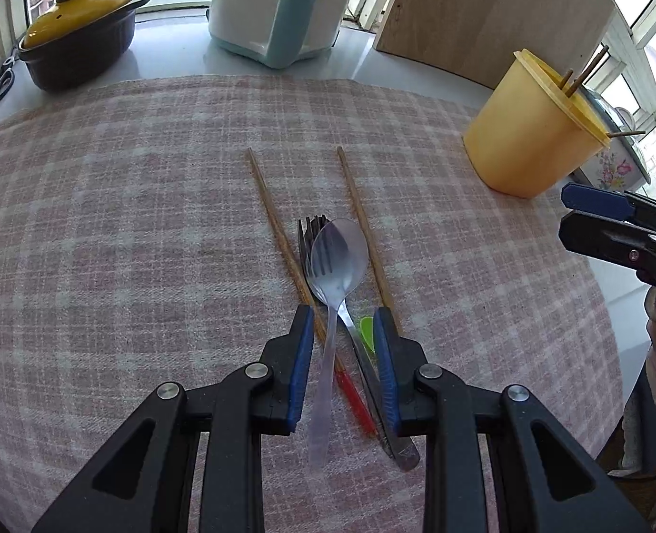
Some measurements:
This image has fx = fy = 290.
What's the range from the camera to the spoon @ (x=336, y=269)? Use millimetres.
about 191 millimetres
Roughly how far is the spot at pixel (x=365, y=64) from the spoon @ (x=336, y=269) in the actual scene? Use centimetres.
about 30.9 centimetres
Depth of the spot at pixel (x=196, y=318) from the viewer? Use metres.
about 0.160 metres
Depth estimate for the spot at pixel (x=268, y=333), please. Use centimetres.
about 17.0 centimetres
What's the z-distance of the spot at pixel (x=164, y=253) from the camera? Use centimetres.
about 16.7 centimetres
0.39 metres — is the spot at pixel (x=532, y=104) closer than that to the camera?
yep
